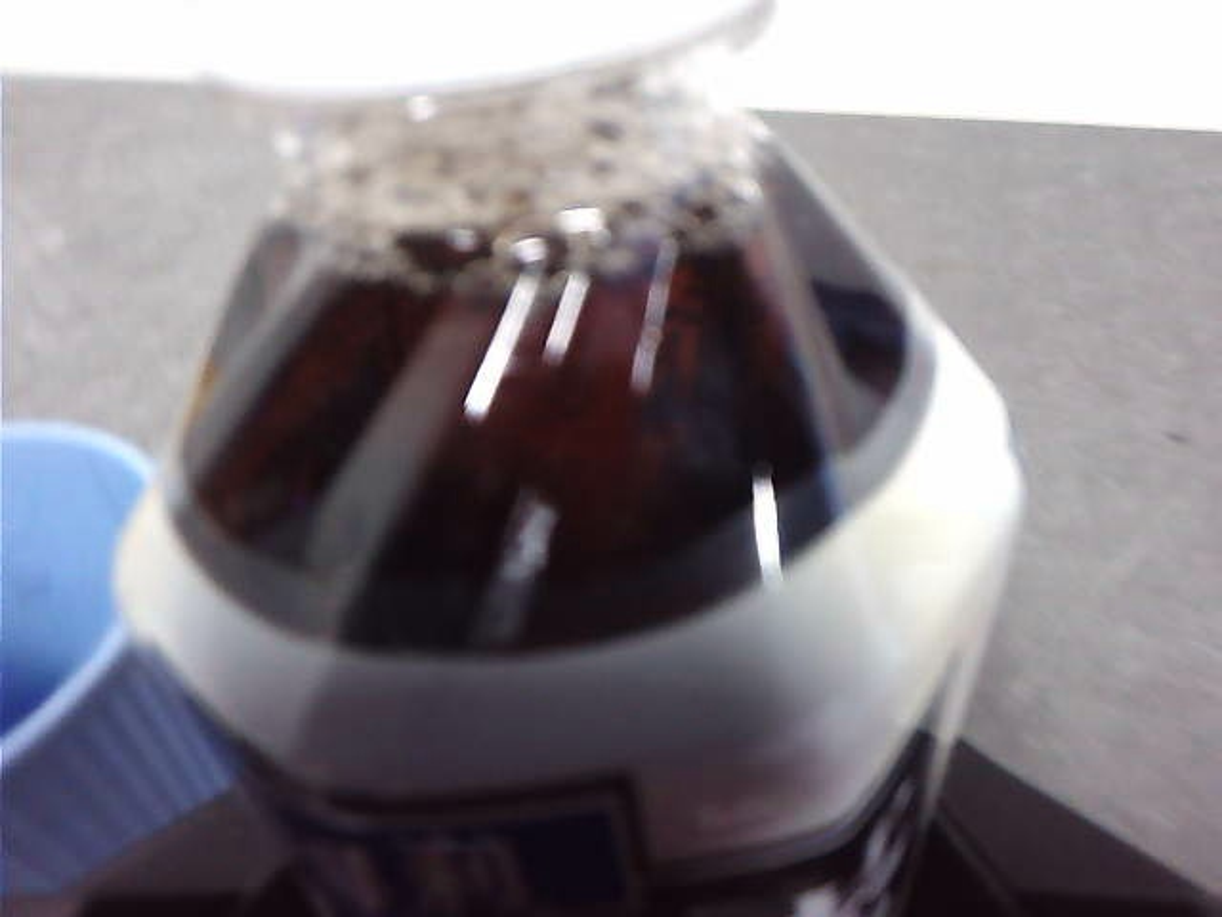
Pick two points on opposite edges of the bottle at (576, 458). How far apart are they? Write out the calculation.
True size ≈ 30.0 cm
Opposite edges: (168, 458), (1012, 458)
Size in the image = 1012 - 168 = 844 px
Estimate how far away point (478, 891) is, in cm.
16.3
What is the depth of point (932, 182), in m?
0.46
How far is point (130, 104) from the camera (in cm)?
56.5
